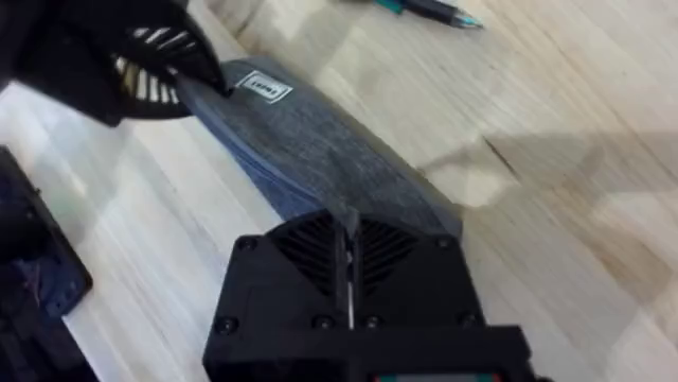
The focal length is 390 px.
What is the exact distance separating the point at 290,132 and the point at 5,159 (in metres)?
0.393

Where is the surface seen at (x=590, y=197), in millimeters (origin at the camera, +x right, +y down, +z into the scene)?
(155, 8, 244)

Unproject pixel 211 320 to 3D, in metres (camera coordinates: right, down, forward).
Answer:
(-0.121, 0.124, 0.355)

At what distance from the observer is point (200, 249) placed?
35.3 centimetres

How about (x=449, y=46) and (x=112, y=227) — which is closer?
(x=449, y=46)

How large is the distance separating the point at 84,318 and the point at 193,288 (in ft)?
0.509

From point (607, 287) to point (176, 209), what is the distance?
34.4 centimetres

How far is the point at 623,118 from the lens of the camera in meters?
0.234

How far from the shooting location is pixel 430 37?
0.270 m

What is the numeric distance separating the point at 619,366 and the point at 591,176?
12.2 centimetres

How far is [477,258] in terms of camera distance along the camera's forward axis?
270 mm

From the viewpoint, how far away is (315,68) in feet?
0.988

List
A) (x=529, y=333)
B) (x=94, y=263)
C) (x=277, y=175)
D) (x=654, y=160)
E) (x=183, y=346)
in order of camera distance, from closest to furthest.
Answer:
(x=277, y=175), (x=654, y=160), (x=529, y=333), (x=183, y=346), (x=94, y=263)

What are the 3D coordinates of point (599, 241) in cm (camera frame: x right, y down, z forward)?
(16.1, 3.5, 24.4)

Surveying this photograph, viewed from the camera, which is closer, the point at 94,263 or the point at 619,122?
the point at 619,122

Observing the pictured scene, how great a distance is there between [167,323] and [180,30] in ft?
0.917

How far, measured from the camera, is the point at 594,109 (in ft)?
0.785

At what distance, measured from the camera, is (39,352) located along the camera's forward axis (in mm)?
1851

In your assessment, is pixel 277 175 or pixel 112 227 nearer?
pixel 277 175

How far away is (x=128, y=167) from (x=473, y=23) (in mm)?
330

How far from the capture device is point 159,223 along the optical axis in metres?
0.367

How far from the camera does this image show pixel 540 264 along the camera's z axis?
25.6cm

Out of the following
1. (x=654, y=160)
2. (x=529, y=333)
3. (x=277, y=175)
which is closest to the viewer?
(x=277, y=175)
